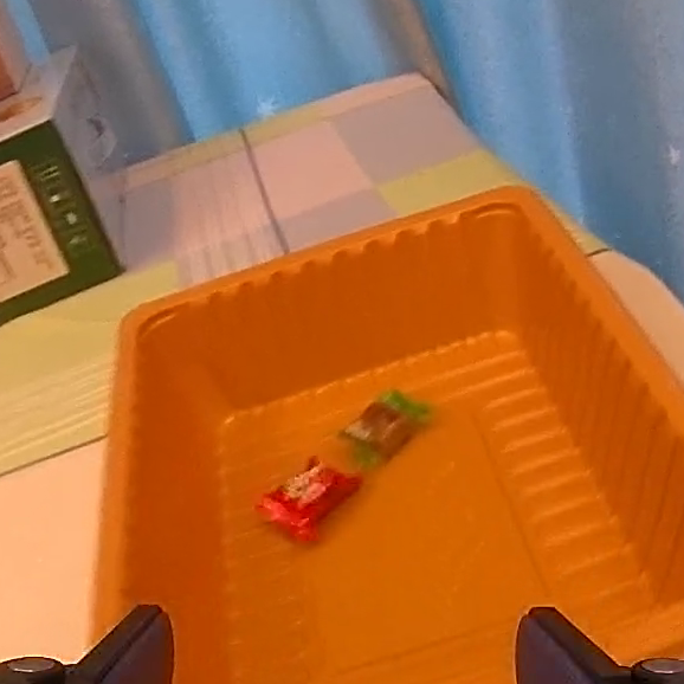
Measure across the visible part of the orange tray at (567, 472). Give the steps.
Real span ≈ 21.6 cm
Opposite edges: (97, 583), (683, 388)
Span in the image = sqrt((683 - 97)^2 + (583 - 388)^2) = 618 px
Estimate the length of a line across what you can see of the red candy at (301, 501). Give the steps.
Real span ≈ 3.5 cm
Opposite edges: (280, 526), (333, 466)
Span in the image = sqrt((333 - 280)^2 + (526 - 466)^2) = 80 px
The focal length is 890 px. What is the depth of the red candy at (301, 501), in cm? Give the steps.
Depth = focal length * real span / span in the image = 890 * 3.5 / 80 = 38.9 cm
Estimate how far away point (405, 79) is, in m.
0.79
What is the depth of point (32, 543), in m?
0.43
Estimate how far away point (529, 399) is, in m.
0.41
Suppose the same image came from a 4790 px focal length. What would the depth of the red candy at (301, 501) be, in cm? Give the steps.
Depth = focal length * real span / span in the image = 4790 * 3.5 / 80 = 209.6 cm
